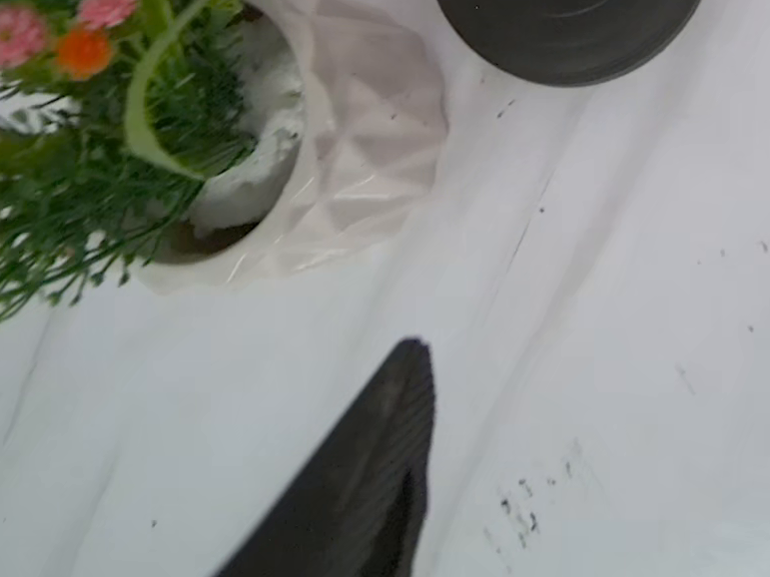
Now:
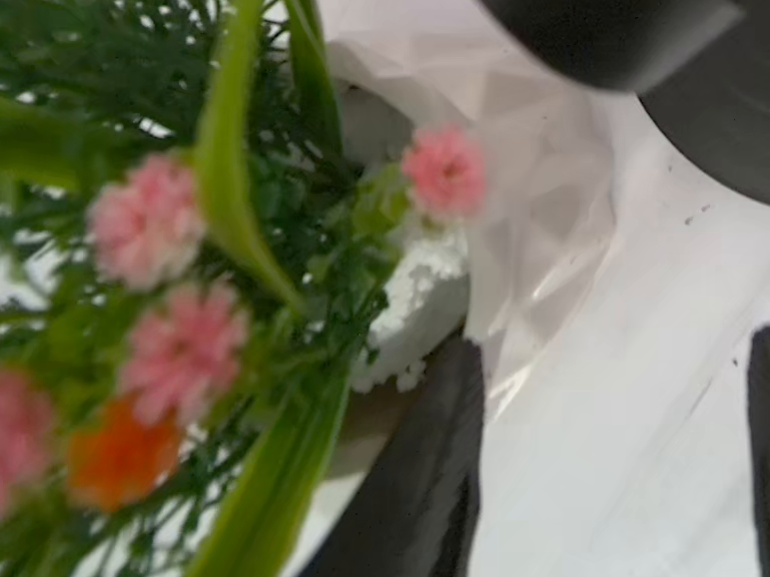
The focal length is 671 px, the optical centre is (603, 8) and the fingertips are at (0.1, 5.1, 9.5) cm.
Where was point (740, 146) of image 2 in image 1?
[524, 45]
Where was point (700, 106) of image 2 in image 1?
[495, 23]
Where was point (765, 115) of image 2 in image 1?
[538, 18]
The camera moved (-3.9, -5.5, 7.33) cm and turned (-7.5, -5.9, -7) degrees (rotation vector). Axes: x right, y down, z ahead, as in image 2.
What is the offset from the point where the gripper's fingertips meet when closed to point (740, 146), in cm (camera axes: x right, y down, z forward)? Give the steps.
Same point in image 1: (524, 45)
Lens distortion: small
Without the rotation = (524, 45) rotated by (7.5, 5.9, 7) degrees = (595, -48)
Disparity in y = -48 − 146 = -194 px
Pixels from centre = -48 − 8 = -56 px
Depth = (focal length × move down − pixels from centre × move ahead) ÷ disparity = (671 × (-5.5) − (-56) × 7.33) ÷ (-194) = (-3690.5 − (-410.48)) ÷ (-194) = -3280.02 ÷ (-194) = 16.9 cm
Right of the camera ≈ 3.5 cm
Down from the camera ≈ 3.2 cm
From the fingertips = (right, down, depth) − fingertips = (3.5, 3.2, 16.9) − (0.1, 5.1, 9.5) = (3.4, -1.9, 7.4) cm
Between the fingers? no
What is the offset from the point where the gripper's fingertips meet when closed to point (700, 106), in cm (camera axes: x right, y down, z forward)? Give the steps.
Same point in image 1: (495, 23)
Lens distortion: small
Without the rotation = (495, 23) rotated by (7.5, 5.9, 7) degrees = (569, -74)
Disparity in y = -74 − 106 = -180 px
Pixels from centre = -74 − 8 = -82 px
Depth = (focal length × move down − pixels from centre × move ahead) ÷ disparity = (671 × (-5.5) − (-82) × 7.33) ÷ (-180) = (-3690.5 − (-601.06)) ÷ (-180) = -3089.44 ÷ (-180) = 17.2 cm
Right of the camera ≈ 2.5 cm
Down from the camera ≈ 2.3 cm
From the fingertips = (right, down, depth) − fingertips = (2.5, 2.3, 17.2) − (0.1, 5.1, 9.5) = (2.4, -2.8, 7.7) cm
Between the fingers? no
